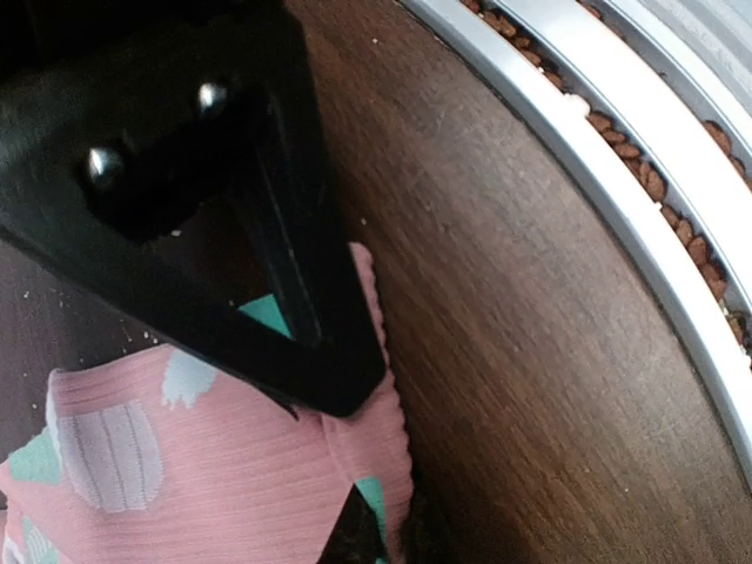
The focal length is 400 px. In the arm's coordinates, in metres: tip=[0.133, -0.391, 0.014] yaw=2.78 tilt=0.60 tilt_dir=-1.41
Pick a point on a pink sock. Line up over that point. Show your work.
Pink sock: pixel (162, 461)
Spot straight below the gripper: (390, 499)
Gap right in the picture: about -0.084 m
Gap up in the picture: about -0.005 m, after correcting for the viewing angle (in raw pixels, the point is above the landing spot)
Picture right, in the arm's axes = (cos(yaw), sin(yaw)) = (cos(2.78), sin(2.78)) = (-0.935, 0.354)
Picture up, in the arm's axes = (-sin(yaw), cos(yaw)) = (-0.354, -0.935)
Move = gap right * picture right + gap up * picture up = -0.084 * (-0.935, 0.354) + (-0.005) * (-0.354, -0.935) = (0.080, -0.025) m
New position = tip + move = (0.133, -0.391) + (0.080, -0.025) = (0.213, -0.416) m
Distance to move = sqrt(0.080^2 + (-0.025)^2) = 0.084 m
Lined up before the move (within 0.02 m)? 0.084 >= 0.02, so no
